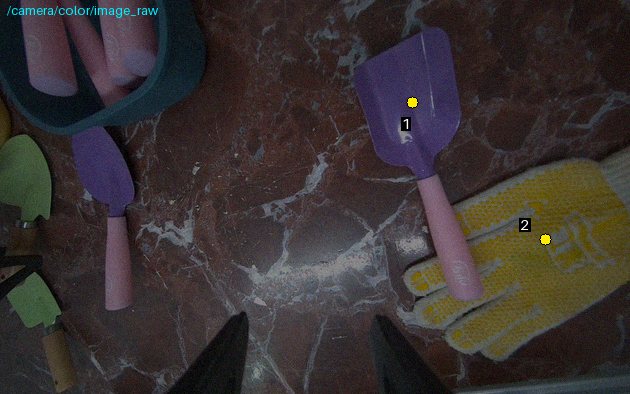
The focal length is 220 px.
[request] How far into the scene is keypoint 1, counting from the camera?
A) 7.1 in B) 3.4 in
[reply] A
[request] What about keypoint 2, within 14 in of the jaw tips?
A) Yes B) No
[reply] A
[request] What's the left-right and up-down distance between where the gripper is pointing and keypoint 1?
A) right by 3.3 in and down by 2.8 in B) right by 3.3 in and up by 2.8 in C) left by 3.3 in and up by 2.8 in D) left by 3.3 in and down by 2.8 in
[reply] B
